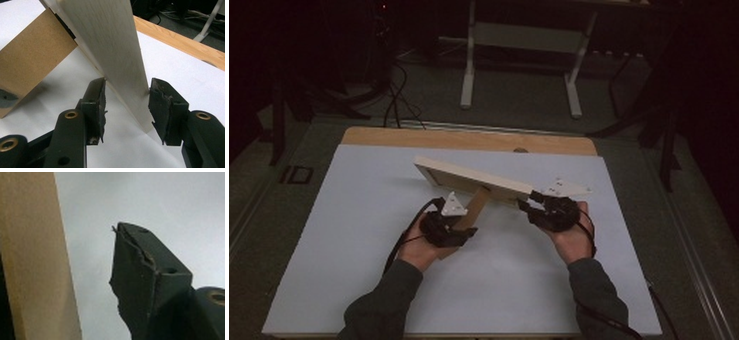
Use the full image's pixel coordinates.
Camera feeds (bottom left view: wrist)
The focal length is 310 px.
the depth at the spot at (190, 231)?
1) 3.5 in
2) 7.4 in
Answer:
2
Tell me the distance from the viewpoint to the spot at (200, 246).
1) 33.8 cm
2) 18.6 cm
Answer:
2
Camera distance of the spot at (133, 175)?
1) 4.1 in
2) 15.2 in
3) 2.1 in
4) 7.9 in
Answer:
4
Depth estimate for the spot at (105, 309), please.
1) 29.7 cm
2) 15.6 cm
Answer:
2
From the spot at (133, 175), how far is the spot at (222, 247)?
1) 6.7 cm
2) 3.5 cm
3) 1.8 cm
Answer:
1
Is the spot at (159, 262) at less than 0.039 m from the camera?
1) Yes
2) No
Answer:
2
